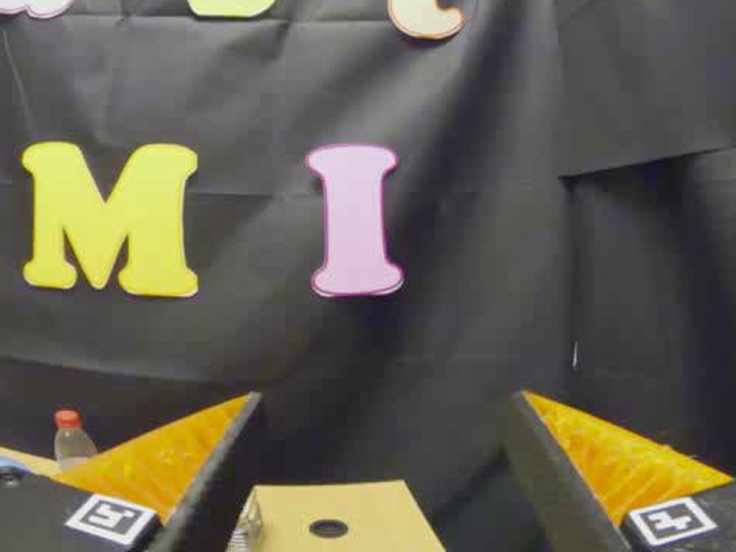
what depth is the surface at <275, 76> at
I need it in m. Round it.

It's roughly 0.88 m from the lens.

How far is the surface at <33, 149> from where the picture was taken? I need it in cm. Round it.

The depth is 80 cm.

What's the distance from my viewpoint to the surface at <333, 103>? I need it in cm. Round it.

Its depth is about 90 cm.

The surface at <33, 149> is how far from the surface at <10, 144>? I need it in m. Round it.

0.06 m or so.

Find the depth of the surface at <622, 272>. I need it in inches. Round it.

I'd say 32 in.

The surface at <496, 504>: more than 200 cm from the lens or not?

no

